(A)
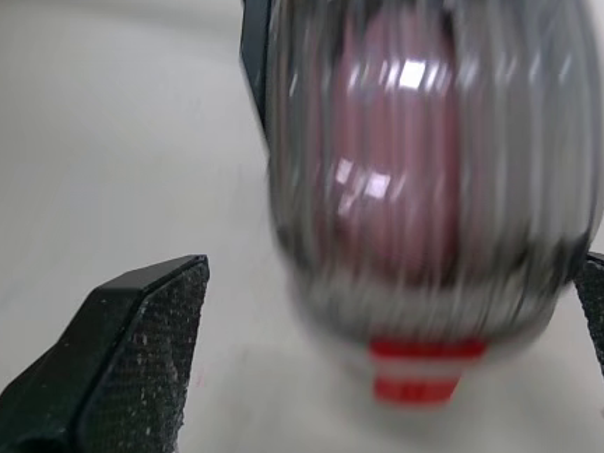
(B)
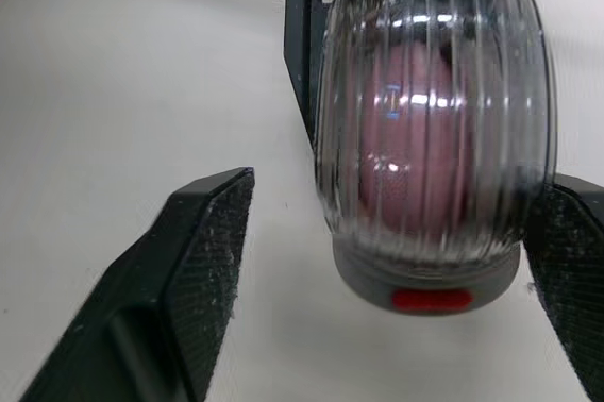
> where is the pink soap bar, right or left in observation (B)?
right
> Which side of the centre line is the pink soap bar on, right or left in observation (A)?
right
